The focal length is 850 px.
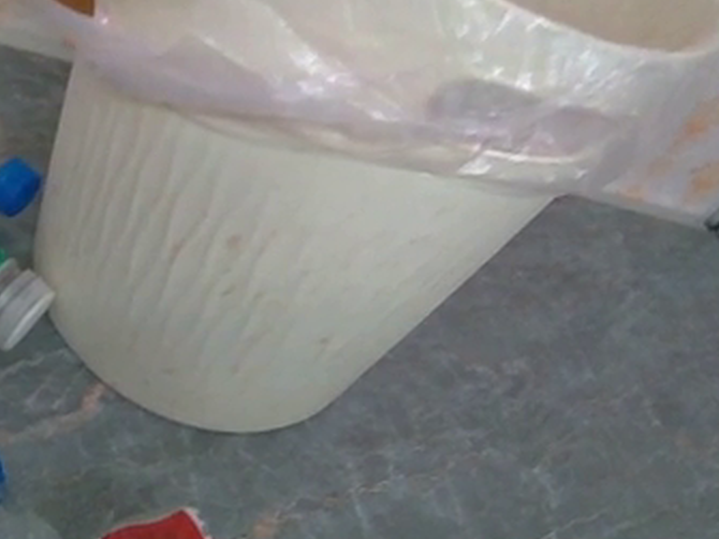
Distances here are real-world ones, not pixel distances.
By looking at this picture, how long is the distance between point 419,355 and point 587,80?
0.33 meters

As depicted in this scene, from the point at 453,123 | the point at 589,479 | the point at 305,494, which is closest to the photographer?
the point at 453,123

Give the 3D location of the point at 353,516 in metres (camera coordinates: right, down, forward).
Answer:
(-0.004, 0.137, 0.478)

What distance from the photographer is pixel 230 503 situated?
44.5 cm

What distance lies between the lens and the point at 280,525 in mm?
453

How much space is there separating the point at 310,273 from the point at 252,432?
157mm

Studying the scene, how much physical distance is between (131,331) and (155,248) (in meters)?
0.06

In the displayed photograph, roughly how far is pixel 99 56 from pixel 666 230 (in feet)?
2.28

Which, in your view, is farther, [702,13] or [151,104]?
[702,13]

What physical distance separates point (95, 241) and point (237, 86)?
0.16 meters

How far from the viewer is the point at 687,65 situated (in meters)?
0.30

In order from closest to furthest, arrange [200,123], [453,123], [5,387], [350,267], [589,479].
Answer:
[453,123], [200,123], [350,267], [5,387], [589,479]

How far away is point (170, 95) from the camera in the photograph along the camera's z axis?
285 mm

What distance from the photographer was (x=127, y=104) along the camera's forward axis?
33.4cm

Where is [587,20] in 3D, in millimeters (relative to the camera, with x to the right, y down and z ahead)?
(118, -130, 445)

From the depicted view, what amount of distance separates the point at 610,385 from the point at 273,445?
11.89 inches

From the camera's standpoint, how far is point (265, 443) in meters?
0.48

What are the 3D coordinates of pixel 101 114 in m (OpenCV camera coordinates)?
(-0.111, -0.066, 0.353)

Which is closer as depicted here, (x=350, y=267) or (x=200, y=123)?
(x=200, y=123)

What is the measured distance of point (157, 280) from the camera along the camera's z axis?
0.38 meters

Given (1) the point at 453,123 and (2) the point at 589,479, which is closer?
(1) the point at 453,123

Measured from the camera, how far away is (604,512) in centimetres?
57.7

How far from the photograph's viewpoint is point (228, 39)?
255mm
